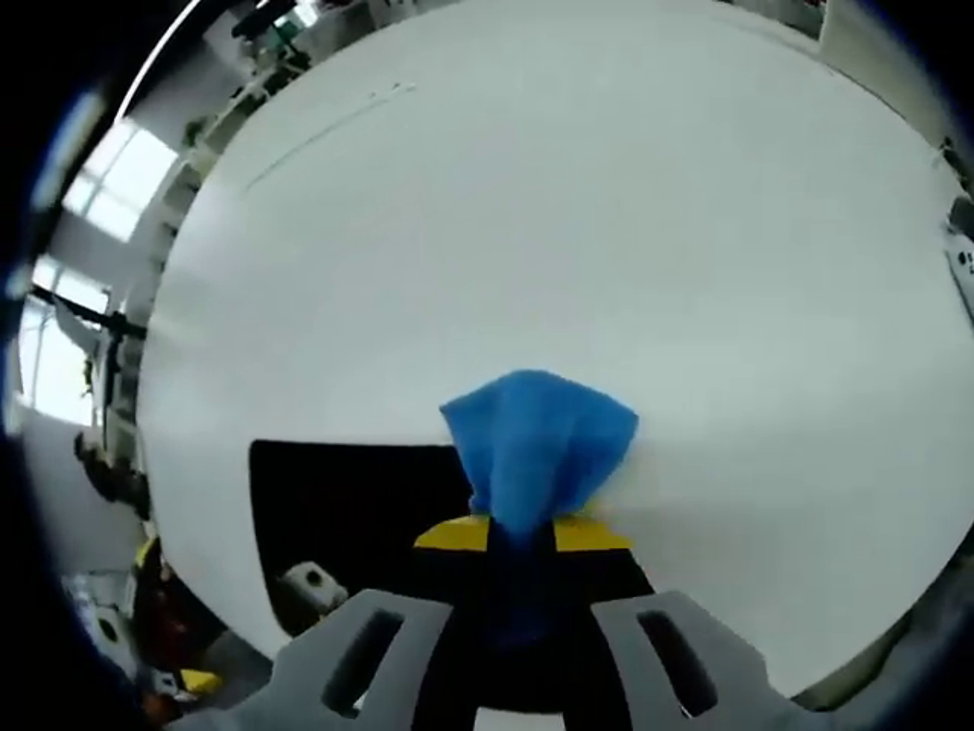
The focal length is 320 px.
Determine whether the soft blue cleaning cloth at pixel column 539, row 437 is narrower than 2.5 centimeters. nope
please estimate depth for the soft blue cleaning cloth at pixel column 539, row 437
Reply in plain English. From the viewpoint of this photo, the soft blue cleaning cloth at pixel column 539, row 437 is 10.1 centimeters away.
